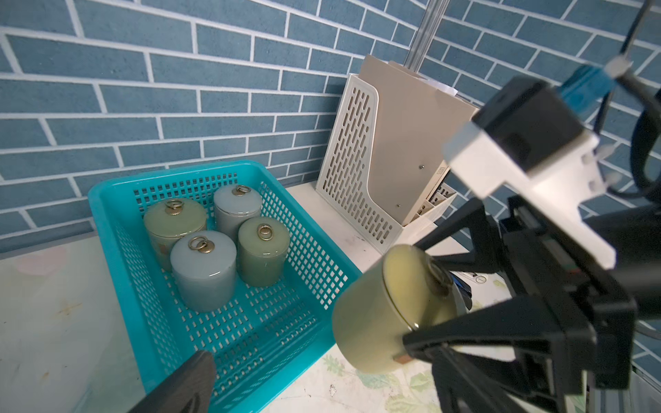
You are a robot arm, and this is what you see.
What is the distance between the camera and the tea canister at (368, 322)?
7 inches

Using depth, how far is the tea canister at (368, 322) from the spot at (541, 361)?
4 inches

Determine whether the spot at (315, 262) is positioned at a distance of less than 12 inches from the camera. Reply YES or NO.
NO

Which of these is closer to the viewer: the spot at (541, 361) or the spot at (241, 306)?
The spot at (541, 361)

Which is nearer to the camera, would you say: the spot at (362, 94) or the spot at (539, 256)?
The spot at (539, 256)

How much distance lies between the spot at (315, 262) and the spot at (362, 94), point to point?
13 inches

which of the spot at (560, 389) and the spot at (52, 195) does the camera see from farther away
The spot at (52, 195)

